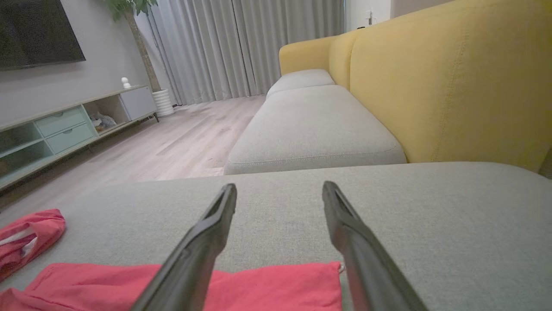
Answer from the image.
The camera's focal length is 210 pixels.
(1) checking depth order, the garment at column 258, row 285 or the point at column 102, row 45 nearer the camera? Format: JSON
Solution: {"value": "garment at column 258, row 285"}
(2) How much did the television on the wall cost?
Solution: Can't tell the price from a photo.
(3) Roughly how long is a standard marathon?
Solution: About 42 kilometres
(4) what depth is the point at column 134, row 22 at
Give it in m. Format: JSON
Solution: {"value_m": 2.67}
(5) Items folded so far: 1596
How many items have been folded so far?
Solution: 1596 items
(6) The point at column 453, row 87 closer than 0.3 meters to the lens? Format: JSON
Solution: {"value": false}
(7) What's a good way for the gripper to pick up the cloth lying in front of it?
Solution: Pinch a fold gently and lift.
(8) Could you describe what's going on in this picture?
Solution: A two-fingered gripper hovers over red fabric on a grey and yellow sofa in a living room with a TV, a low cabinet, a potted plant and grey curtains.
